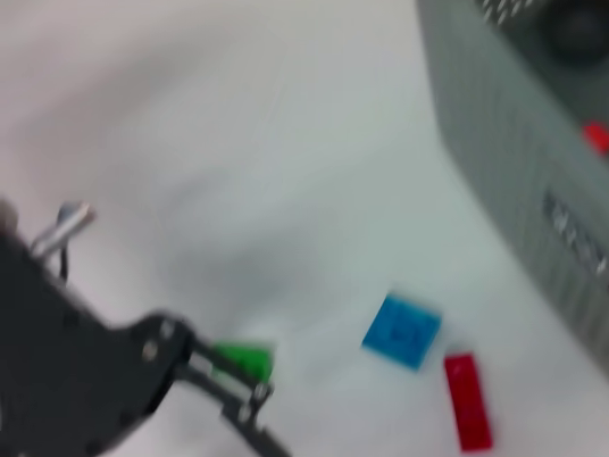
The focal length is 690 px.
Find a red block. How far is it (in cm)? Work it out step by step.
Location: (470, 414)
Edge pixels: (459, 355), (478, 451)
Span in pixels = √((478 − 459)² + (451 − 355)²) = 98 px
Real span ≈ 4.7 cm
Distance = focal length × real span ÷ span in pixels = 690 × 4.7 ÷ 98 = 33.1 cm
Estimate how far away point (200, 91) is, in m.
0.456
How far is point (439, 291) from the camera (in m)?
0.376
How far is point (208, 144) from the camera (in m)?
0.437
